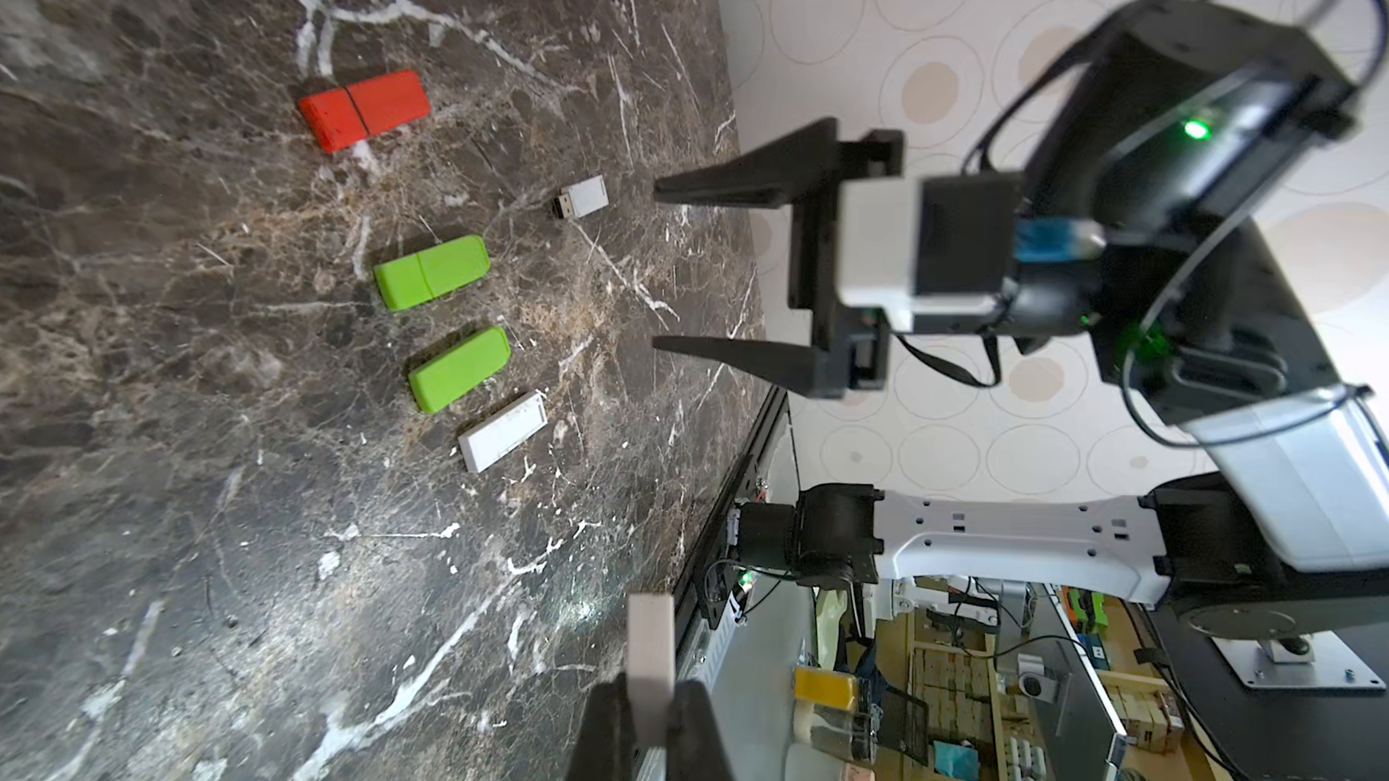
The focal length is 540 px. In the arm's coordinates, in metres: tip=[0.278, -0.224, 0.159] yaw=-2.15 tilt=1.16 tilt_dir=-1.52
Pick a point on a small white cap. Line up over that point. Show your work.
Small white cap: pixel (650, 640)
Spot straight below the gripper: (221, 607)
Error right in the picture ≈ -0.004 m
Error up in the picture ≈ 0.014 m (as if seen from straight overhead; perspective puts the point's pixel below the landing spot)
Picture right, in the arm's axes = (cos(yaw), sin(yaw)) = (cos(-2.15), sin(-2.15)) = (-0.547, -0.837)
Picture up, in the arm's axes = (-sin(yaw), cos(yaw)) = (0.837, -0.547)
Move = error right * picture right + error up * picture up = -0.004 * (-0.547, -0.837) + 0.014 * (0.837, -0.547) = (0.014, -0.004) m
Goal = tip + move = (0.278, -0.224) + (0.014, -0.004) = (0.292, -0.228) m
Distance to move = sqrt(0.014^2 + (-0.004)^2) = 0.015 m
Already lined up (within 0.02 m)? 0.015 < 0.02, so yes
